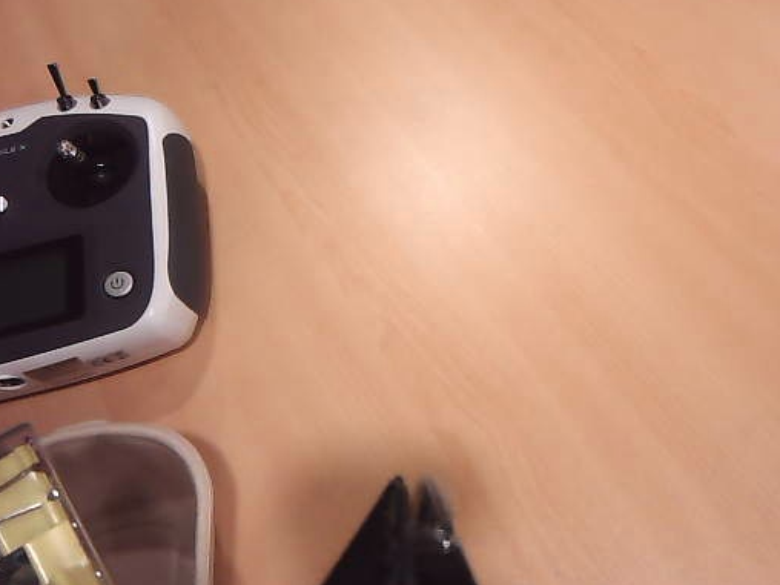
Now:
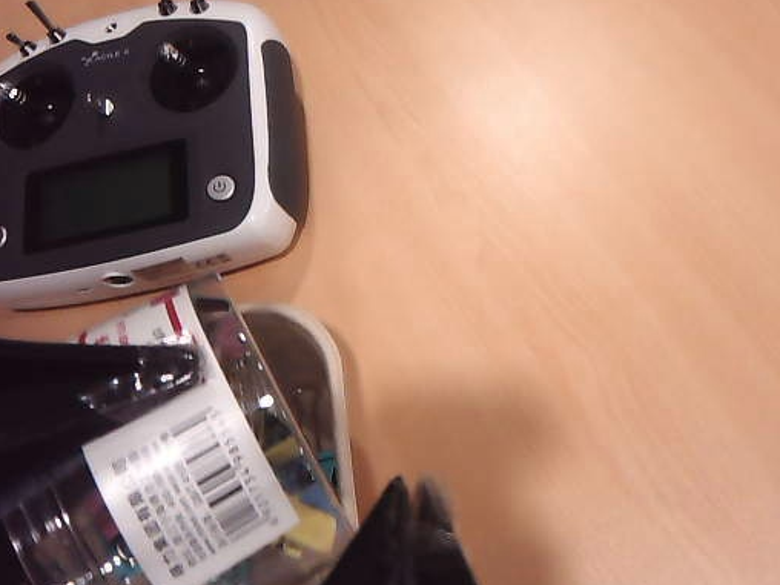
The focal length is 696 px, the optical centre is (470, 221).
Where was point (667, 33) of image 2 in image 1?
[554, 123]
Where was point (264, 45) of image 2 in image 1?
[166, 139]
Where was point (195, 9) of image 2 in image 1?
[95, 105]
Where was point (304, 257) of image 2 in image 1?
[206, 346]
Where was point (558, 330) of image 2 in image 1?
[459, 412]
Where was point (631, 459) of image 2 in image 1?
[531, 537]
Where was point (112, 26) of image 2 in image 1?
[9, 122]
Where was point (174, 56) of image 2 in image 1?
[72, 152]
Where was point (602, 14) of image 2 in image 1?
[495, 106]
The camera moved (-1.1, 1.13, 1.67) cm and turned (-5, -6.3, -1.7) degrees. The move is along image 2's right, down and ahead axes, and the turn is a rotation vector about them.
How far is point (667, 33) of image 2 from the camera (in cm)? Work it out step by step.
In image 1: (554, 123)
Lens distortion: small
With the camera's turn undone = (554, 123) rotated by (5, 6.3, 1.7) degrees = (639, 61)
Parallax in x = 639 - 667 = -28 px
Pixels from centre = 639 - 470 = 169 px
Depth = (focal length * move right - pixels from centre * move ahead) / parallax = (696 * (-1.1) - 169 * 1.67) / (-28) = (-765.6 - 282.23) / (-28) = -1047.83 / (-28) = 37.4 cm
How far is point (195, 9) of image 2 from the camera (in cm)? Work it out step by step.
In image 1: (95, 105)
Lens distortion: small
With the camera's turn undone = (95, 105) rotated by (5, 6.3, 1.7) degrees = (187, 39)
Parallax in y = 39 - 9 = 30 px
Pixels from centre = 39 - 221 = -182 px
Depth = (focal length * move down - pixels from centre * move ahead) / parallax = (696 * 1.13 - (-182) * 1.67) / 30 = (786.48 - (-303.94)) / 30 = 1090.42 / 30 = 36.3 cm
